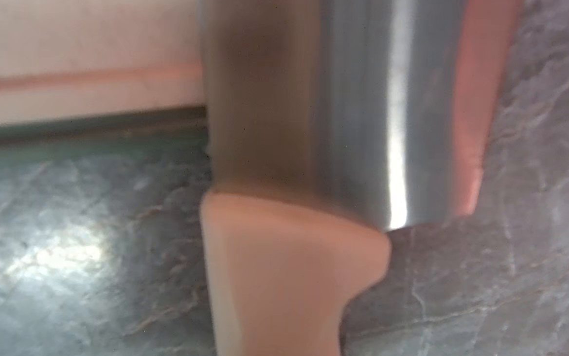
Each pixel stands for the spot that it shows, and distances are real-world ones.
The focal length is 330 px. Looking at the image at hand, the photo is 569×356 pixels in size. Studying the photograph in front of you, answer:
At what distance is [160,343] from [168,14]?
0.231ft

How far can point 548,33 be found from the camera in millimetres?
74

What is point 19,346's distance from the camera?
0.073m

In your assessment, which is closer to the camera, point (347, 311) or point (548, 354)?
point (347, 311)

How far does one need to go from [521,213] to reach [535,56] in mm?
39

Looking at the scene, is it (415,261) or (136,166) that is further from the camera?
(415,261)

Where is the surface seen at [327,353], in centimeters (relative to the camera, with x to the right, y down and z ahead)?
(0.9, 3.5, 6.7)

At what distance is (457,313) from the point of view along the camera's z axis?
10.1 centimetres

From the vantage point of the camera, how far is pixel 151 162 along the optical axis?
0.065 metres

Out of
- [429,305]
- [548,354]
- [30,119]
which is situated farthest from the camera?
[548,354]

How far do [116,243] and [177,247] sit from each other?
0.041ft

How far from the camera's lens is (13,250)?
6.5 centimetres

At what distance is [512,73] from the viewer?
0.075 meters

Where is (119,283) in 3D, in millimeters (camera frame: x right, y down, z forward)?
(-38, 23, 73)

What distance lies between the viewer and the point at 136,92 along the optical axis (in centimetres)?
5.8

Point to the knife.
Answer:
(302,178)

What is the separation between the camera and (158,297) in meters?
0.076

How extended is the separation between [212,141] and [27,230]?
1.63 inches
